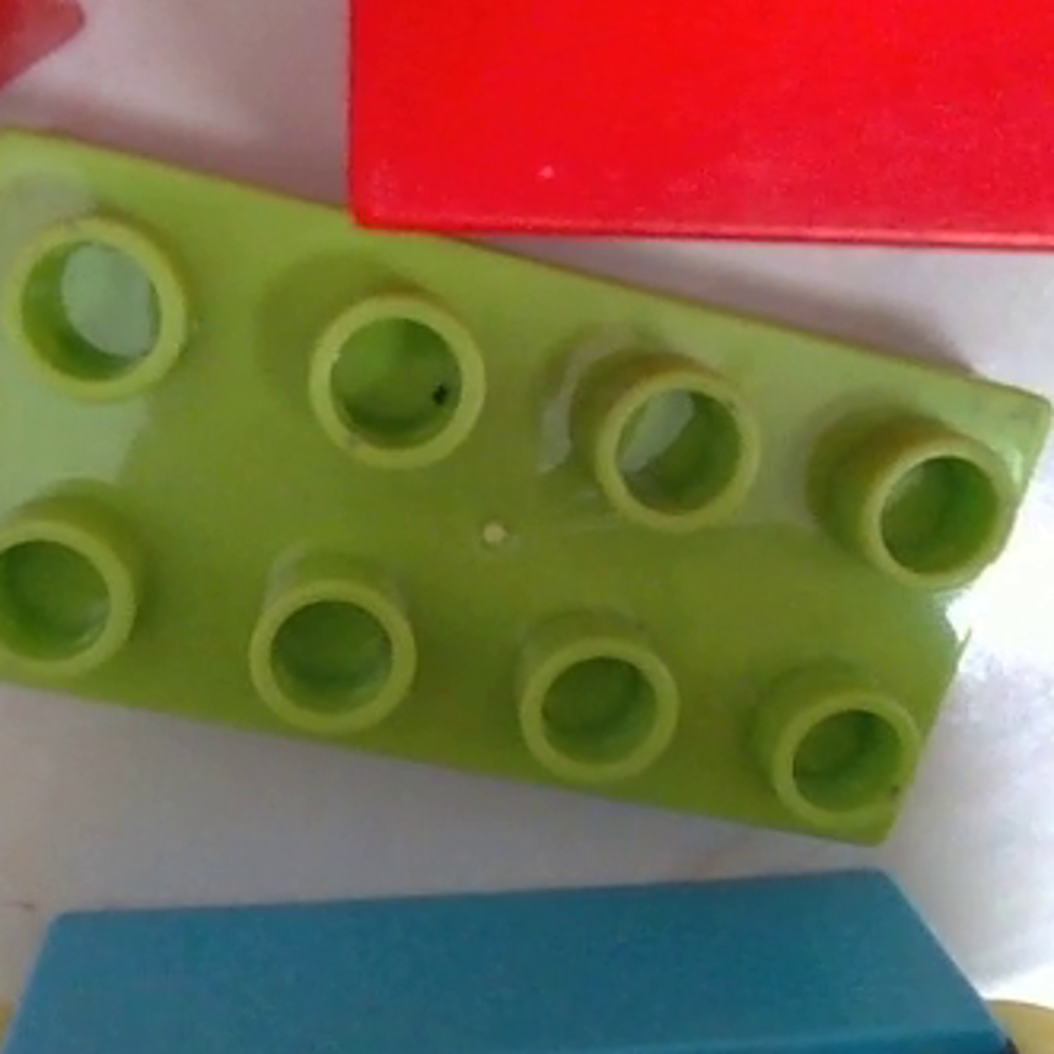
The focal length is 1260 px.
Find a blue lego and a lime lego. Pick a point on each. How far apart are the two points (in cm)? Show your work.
Blue lego: pixel (482, 1042), depth ~ 7.6 cm
Lime lego: pixel (482, 565), depth ~ 7.4 cm
Gap across the image ~ 2.9 cm
Depth gap = 7.6 - 7.4 = 0.2 cm
Total distance = sqrt(gap across the image**2 + depth gap**2) = sqrt(2.9**2 + 0.2**2) = 2.9 cm
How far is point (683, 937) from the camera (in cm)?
8.6
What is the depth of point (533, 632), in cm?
7.6
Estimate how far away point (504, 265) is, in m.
0.069
